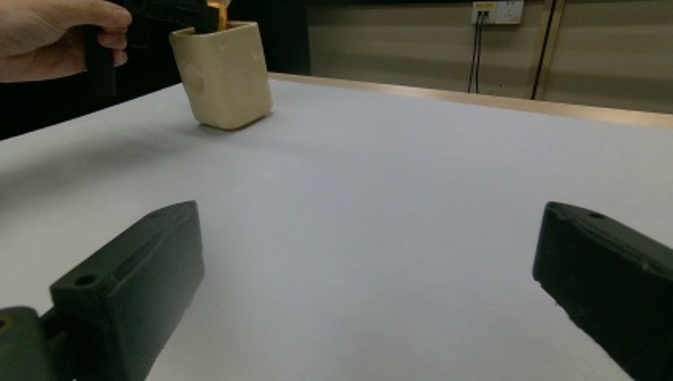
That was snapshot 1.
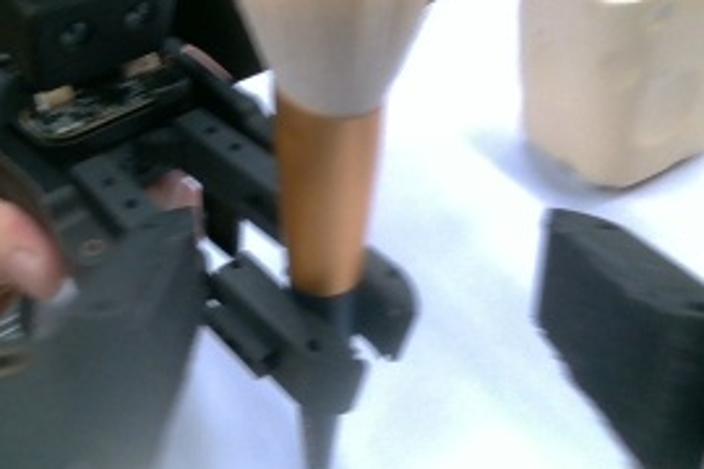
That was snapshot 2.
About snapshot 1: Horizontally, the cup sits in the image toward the left.
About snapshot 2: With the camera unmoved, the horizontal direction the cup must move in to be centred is left.
